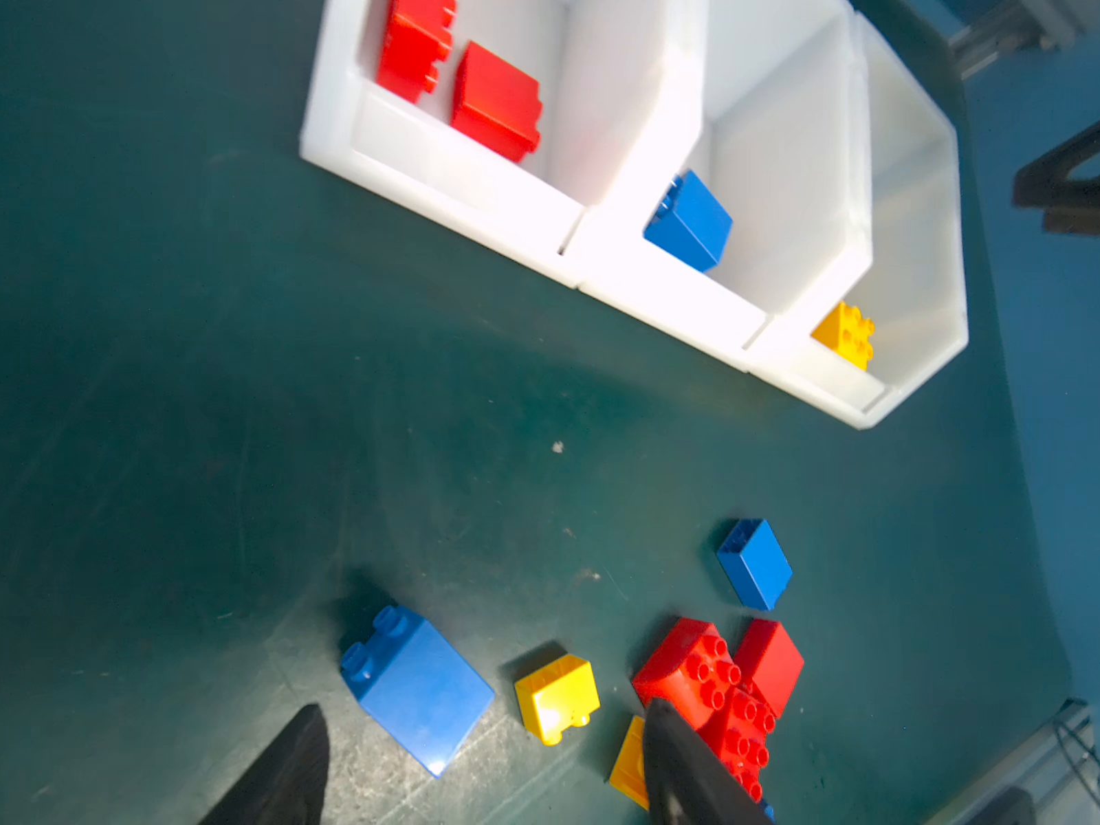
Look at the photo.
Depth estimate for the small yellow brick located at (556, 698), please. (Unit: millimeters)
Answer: Estimated at 191 millimeters.
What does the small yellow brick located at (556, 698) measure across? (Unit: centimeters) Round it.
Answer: My estimate is 3 centimeters.
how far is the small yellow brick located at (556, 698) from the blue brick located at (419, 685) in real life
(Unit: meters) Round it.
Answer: 0.07 meters or so.
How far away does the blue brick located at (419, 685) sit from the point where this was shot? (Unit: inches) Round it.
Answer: About 6 inches from the camera.
